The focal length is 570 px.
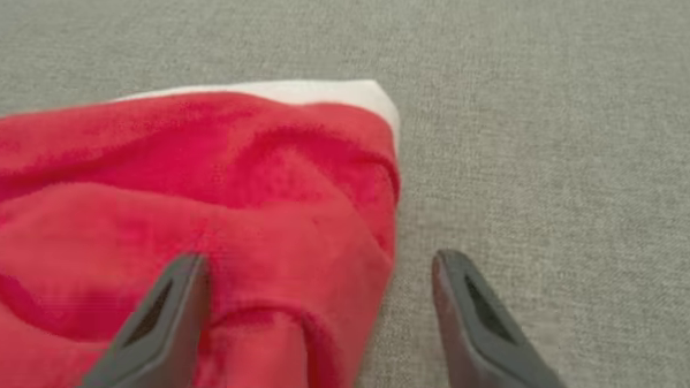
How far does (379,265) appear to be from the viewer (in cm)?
12.6

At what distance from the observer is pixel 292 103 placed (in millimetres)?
146

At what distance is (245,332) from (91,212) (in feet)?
0.15

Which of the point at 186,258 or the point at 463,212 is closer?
the point at 186,258

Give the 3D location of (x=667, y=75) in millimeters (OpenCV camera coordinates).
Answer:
(120, -44, 214)

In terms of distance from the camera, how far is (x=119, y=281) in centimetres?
10.7

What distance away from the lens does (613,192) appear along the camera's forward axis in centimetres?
17.1

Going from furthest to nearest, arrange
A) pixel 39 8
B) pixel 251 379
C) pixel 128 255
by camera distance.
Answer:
pixel 39 8 > pixel 128 255 > pixel 251 379

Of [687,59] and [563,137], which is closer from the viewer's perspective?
[563,137]

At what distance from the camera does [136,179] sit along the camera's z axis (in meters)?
0.14

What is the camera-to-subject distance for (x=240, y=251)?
0.362 ft

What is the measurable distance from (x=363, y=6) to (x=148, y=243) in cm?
17.8

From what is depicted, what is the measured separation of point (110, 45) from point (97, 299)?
0.544 ft

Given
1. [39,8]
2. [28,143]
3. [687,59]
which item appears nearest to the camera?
[28,143]

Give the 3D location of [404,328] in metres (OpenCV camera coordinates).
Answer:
(0.015, 0.034, 0.141)

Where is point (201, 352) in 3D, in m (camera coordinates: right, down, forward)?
(-0.026, 0.029, 0.099)

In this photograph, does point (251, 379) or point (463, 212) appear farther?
point (463, 212)

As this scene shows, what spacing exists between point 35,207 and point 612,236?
0.490 feet

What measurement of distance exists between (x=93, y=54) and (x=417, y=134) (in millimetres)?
139

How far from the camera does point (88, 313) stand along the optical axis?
10.5cm

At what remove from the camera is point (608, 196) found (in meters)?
0.17

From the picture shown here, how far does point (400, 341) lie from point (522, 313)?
33 mm

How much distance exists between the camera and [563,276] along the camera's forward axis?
0.494 ft
